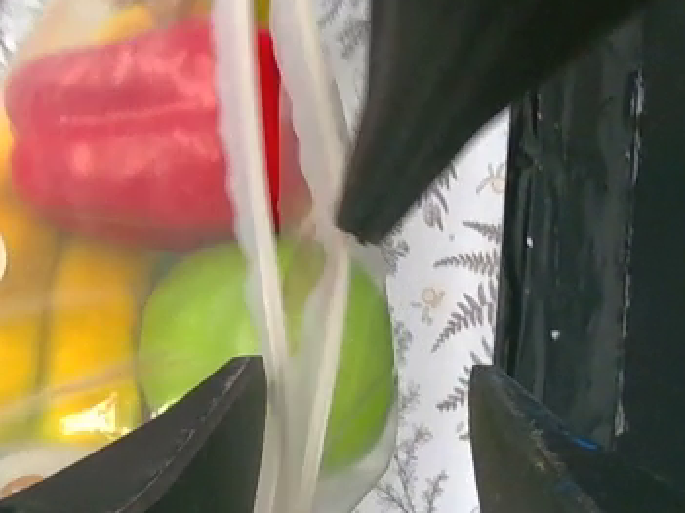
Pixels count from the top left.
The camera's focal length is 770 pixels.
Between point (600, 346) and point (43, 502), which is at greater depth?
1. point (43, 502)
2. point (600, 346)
2.
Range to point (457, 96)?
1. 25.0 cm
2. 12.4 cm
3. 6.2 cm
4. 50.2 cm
2.
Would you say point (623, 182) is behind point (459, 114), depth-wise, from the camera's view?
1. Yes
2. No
1.
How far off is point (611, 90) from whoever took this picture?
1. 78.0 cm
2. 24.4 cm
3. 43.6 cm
3.
